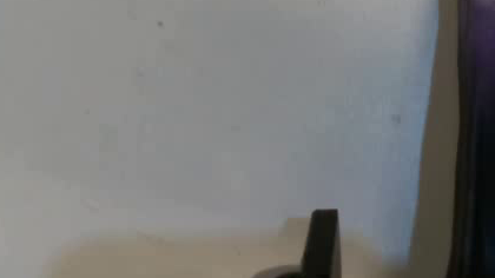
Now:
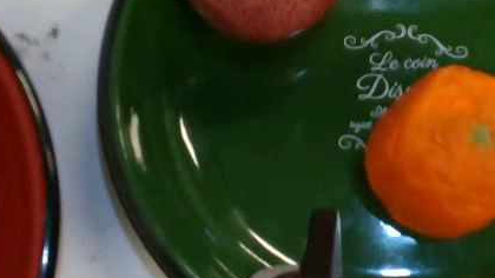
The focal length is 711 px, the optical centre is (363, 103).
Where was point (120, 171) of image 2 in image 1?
out of view
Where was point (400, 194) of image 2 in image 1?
out of view
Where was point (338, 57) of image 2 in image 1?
out of view
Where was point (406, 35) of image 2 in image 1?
out of view
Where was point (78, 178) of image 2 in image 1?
out of view
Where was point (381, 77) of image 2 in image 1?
out of view
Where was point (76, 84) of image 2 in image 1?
out of view
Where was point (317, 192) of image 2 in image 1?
out of view
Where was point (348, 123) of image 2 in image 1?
out of view
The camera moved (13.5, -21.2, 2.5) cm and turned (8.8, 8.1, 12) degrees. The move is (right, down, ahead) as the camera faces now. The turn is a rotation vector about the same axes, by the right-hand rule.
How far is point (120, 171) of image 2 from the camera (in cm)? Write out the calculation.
Match in image 1: out of view, so can't triangulate
Estimated depth ≈ 25.3 cm
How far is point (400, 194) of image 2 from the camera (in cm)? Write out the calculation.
Match in image 1: out of view, so can't triangulate
Estimated depth ≈ 26.3 cm
